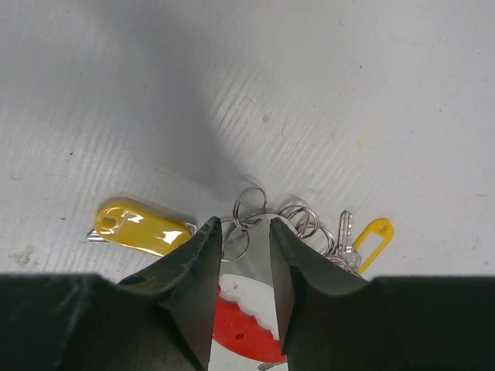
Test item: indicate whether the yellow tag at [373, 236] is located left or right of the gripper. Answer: My answer: right.
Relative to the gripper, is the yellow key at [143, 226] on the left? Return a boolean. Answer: true
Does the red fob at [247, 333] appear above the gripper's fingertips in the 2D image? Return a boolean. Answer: False.
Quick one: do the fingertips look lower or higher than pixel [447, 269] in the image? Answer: The fingertips are higher in the image.
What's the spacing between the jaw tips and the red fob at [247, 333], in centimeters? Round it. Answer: The fingertips are 11 cm from the red fob at [247, 333].
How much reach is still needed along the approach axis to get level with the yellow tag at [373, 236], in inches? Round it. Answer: 1 in or so.
